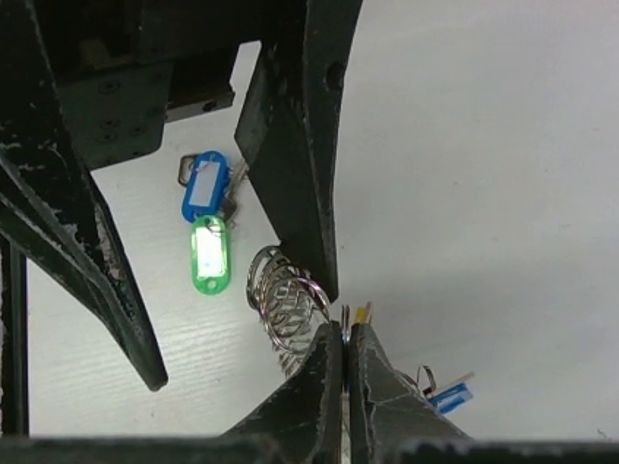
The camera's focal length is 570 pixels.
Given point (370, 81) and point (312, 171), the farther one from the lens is point (370, 81).
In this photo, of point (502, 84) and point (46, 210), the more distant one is point (502, 84).
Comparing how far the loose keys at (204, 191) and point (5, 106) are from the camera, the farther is the loose keys at (204, 191).
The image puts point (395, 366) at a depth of 31 cm.
